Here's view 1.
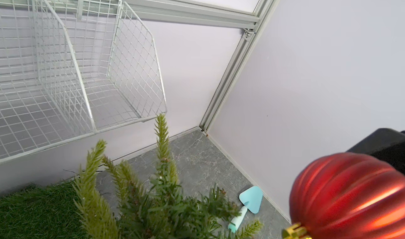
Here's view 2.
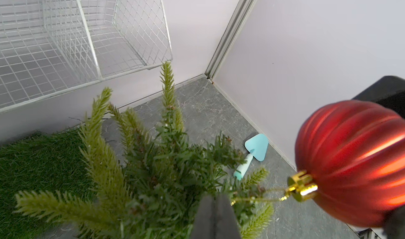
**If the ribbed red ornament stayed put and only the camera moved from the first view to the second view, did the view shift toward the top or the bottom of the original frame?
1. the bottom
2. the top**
1.

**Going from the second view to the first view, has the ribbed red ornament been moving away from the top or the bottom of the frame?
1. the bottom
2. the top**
2.

